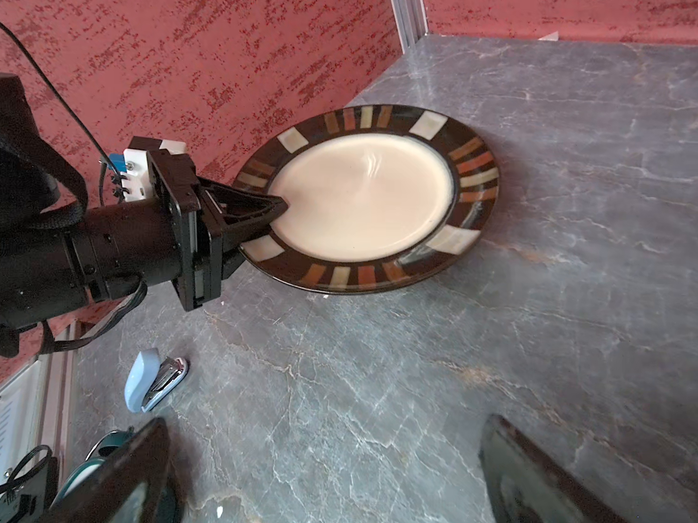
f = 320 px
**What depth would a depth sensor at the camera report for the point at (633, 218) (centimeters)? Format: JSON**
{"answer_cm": 25.0}

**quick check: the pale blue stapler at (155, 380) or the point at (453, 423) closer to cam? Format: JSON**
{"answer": "point at (453, 423)"}

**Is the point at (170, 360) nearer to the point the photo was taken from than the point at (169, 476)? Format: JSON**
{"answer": false}

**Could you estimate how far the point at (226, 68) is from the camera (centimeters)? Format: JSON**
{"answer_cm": 43.5}

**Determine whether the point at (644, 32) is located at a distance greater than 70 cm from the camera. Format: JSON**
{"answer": false}

